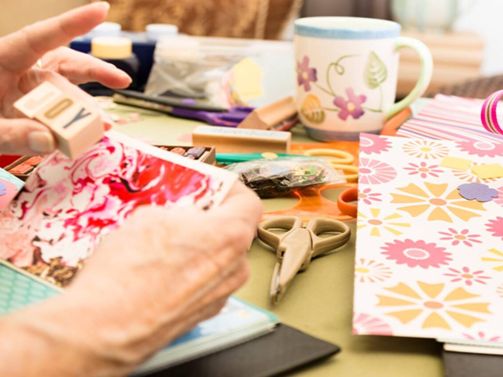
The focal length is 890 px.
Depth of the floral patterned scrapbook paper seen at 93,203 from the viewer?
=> About 0.578 meters
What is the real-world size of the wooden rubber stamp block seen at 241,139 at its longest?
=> About 0.094 meters
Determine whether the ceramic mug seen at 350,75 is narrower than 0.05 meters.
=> No
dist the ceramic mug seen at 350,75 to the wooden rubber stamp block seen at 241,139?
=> About 0.138 meters
